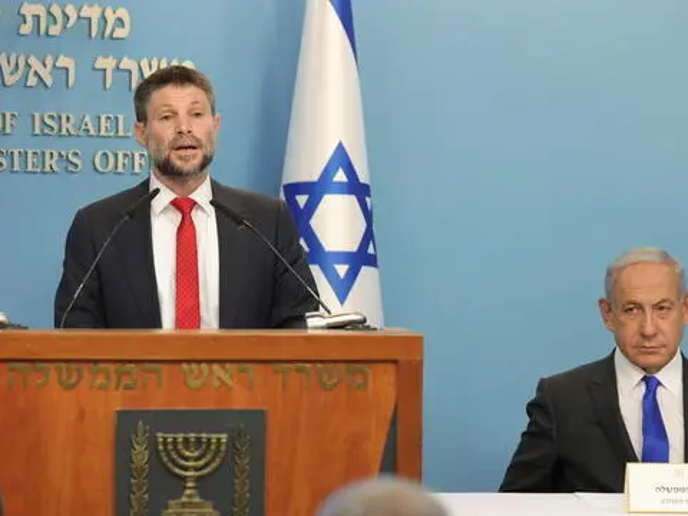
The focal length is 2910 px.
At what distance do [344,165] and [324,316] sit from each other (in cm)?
484

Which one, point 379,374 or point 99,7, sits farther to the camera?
point 99,7

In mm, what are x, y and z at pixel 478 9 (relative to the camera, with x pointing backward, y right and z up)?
(-11446, 528, 980)

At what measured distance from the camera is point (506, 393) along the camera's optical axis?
1152 centimetres

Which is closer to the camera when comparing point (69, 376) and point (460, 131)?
point (69, 376)

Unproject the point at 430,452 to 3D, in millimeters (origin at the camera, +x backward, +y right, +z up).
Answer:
(-11441, 341, -765)

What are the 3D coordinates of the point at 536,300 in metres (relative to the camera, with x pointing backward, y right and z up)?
(-11.54, 0.77, -0.17)

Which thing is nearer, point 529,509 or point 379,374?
point 379,374

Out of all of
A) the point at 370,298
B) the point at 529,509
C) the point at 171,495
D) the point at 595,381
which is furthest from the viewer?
the point at 370,298

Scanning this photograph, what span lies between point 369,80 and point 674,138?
129 centimetres

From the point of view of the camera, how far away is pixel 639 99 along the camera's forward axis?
1161 centimetres

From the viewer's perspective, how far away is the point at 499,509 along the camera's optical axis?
21.9 feet

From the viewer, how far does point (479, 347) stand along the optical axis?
11.5m

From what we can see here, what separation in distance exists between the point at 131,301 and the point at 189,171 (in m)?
0.63

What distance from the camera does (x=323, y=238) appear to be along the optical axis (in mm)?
10370

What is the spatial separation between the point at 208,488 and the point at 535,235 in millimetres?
6652

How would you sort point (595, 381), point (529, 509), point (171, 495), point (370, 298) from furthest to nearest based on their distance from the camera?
point (370, 298)
point (595, 381)
point (529, 509)
point (171, 495)

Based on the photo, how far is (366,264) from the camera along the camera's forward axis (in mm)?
10437

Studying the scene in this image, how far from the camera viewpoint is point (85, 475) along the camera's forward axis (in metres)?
4.96

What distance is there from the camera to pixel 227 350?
5.04 m

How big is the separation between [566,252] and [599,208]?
0.22 meters

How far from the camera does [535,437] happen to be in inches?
332

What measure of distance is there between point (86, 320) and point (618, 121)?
5.07 m
